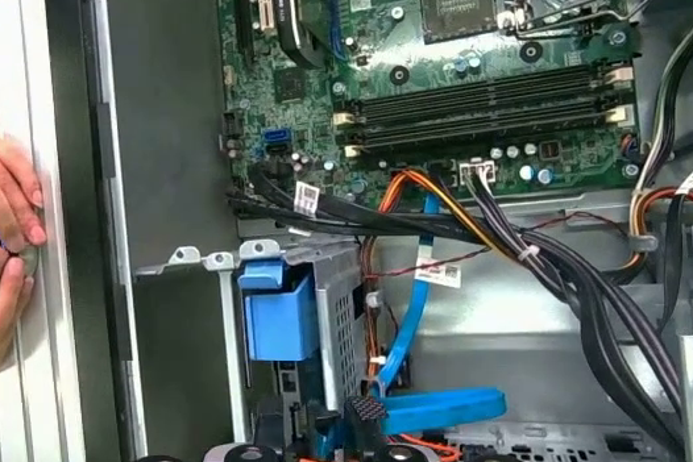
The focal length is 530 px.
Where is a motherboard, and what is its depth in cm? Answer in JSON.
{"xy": [393, 41], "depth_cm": 32.3}
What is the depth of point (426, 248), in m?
0.278
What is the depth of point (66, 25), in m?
0.216
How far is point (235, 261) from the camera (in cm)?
20.9
